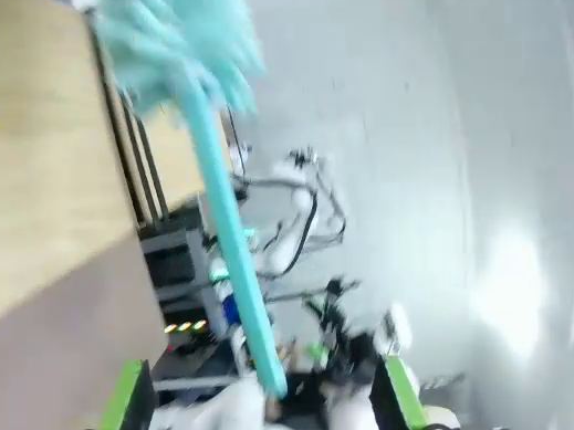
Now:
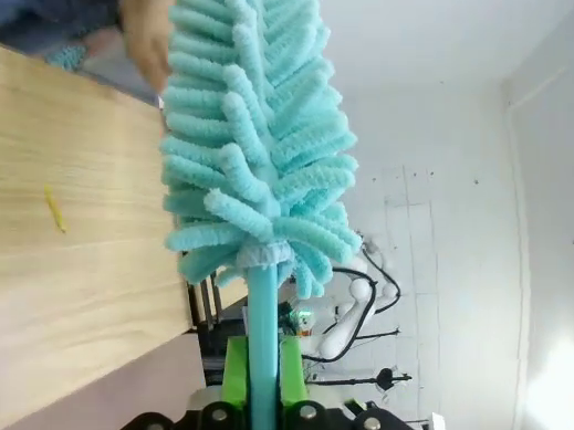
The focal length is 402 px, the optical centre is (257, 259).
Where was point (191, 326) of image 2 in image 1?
[136, 224]
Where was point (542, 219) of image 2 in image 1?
[479, 125]
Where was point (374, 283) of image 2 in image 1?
[314, 194]
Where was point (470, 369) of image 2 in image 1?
[418, 275]
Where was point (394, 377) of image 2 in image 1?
[342, 287]
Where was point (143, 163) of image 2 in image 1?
[70, 58]
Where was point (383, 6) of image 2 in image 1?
out of view
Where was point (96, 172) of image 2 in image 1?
[23, 66]
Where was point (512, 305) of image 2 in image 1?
[454, 210]
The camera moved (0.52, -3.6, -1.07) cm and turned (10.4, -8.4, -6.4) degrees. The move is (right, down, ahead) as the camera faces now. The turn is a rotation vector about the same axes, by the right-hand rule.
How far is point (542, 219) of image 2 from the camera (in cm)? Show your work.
Match in image 1: (479, 125)
Lens distortion: too large to triangulate
Depth by eye ≈ 233.3 cm
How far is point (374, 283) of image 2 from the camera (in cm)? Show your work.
Match in image 1: (314, 194)
Lens distortion: small
Corrected for the turn = (314, 194) rotated by (-10.4, 8.4, 6.4) degrees = (378, 277)
Parallax in y = 277 − 283 = -6 px, too small to triangulate
Depth by eye ≈ 184.9 cm
